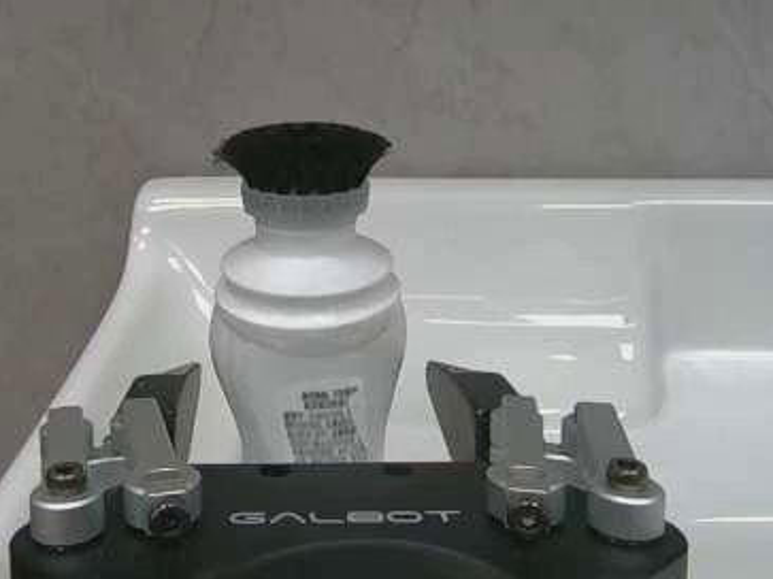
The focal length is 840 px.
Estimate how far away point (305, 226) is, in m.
0.162
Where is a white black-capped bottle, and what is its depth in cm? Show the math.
Location: (305, 331)
Edge pixels: (216, 292), (399, 292)
Apparent size = 399 - 216 = 183 px
Actual size ≈ 3.7 cm
Depth = focal length × actual size / apparent size = 840 × 3.7 / 183 = 17.0 cm
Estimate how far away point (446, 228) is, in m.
0.340
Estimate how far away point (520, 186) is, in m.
0.347
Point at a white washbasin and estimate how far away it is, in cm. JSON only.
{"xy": [761, 324], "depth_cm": 33.4}
